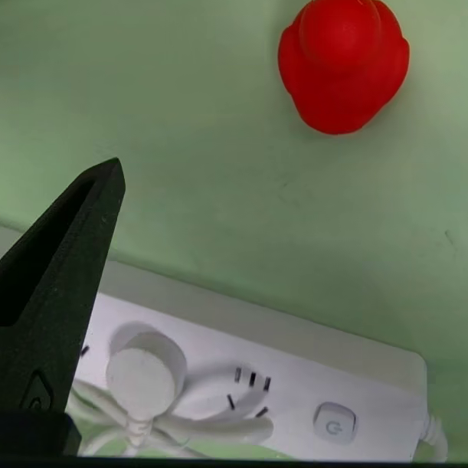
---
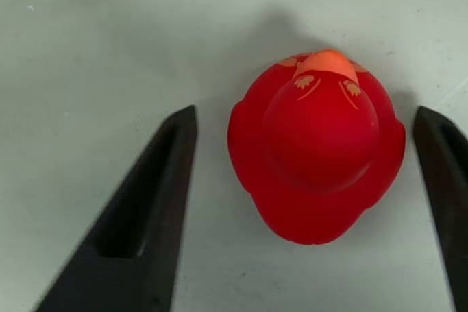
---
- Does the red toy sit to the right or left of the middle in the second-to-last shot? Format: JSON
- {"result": "right"}
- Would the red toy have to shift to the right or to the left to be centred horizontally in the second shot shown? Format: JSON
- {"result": "left"}
